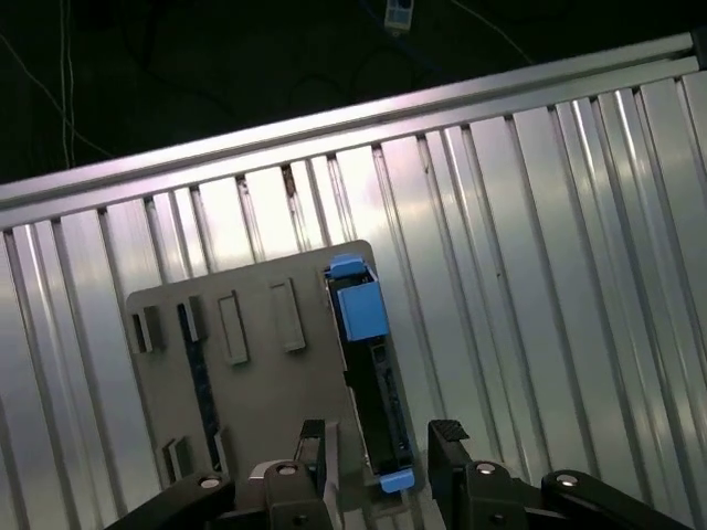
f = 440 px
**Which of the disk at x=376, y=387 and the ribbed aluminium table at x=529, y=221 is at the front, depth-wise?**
The disk

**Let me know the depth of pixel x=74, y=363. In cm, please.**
36.5 cm

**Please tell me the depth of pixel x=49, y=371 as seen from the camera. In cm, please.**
36.4 cm

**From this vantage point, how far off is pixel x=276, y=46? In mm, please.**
1216 mm

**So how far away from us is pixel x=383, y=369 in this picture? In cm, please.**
21.8 cm

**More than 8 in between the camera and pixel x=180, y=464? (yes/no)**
Yes

